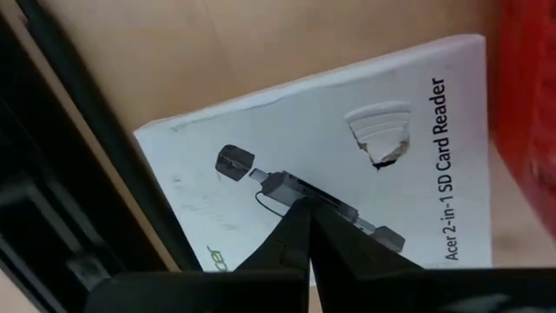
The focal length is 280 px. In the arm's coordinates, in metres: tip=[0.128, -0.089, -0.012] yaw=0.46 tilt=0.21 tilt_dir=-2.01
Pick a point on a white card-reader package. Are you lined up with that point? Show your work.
White card-reader package: at (347, 156)
Going straight down, the gripper lands at: (307, 202)
Error right in the image ≈ 0.014 m
Error up in the image ≈ 0.022 m
Image right, in the arm's axes = (cos(yaw), sin(yaw)) = (cos(0.46), sin(0.46)) = (0.896, 0.444)
Image up, in the arm's axes = (-sin(yaw), cos(yaw)) = (-0.444, 0.896)
Move = error right * image right + error up * image up = 0.014 * (0.896, 0.444) + 0.022 * (-0.444, 0.896) = (0.003, 0.026) m
Target = tip + move = (0.128, -0.089) + (0.003, 0.026) = (0.131, -0.063) m
Length of the move = sqrt(0.003^2 + 0.026^2) = 0.026 m
Lined up (within 0.02 m)? 0.026 >= 0.02, so no
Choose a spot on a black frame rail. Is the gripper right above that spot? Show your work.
Black frame rail: at (78, 149)
Going straight down, the gripper lands at: (307, 202)
Error right in the image ≈ -0.096 m
Error up in the image ≈ 0.018 m
Image right, in the arm's axes = (cos(yaw), sin(yaw)) = (cos(0.46), sin(0.46)) = (0.896, 0.444)
Image up, in the arm's axes = (-sin(yaw), cos(yaw)) = (-0.444, 0.896)
Move = error right * image right + error up * image up = -0.096 * (0.896, 0.444) + 0.018 * (-0.444, 0.896) = (-0.094, -0.026) m
Target = tip + move = (0.128, -0.089) + (-0.094, -0.026) = (0.034, -0.115) m
Length of the move = sqrt((-0.094)^2 + (-0.026)^2) = 0.098 m
Lined up (within 0.02 m)? 0.098 >= 0.02, so no
